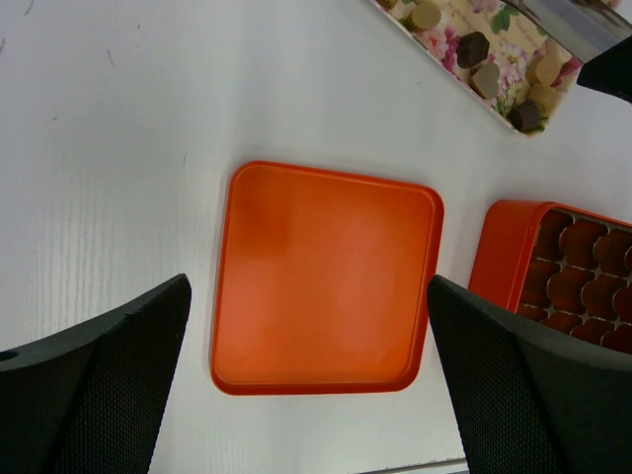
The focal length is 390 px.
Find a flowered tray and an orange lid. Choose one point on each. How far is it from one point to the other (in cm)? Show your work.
Flowered tray: at (516, 41), depth ≈ 34.5 cm
Orange lid: at (330, 252), depth ≈ 32.3 cm
Gap across the image ≈ 25.3 cm
Depth gap = 34.5 - 32.3 = 2.2 cm
Distance = sqrt(gap across the image^2 + depth gap^2) = sqrt(25.3^2 + 2.2^2) = 25.4 cm
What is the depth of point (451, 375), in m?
0.125
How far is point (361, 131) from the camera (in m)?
0.317
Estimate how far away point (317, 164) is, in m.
0.310
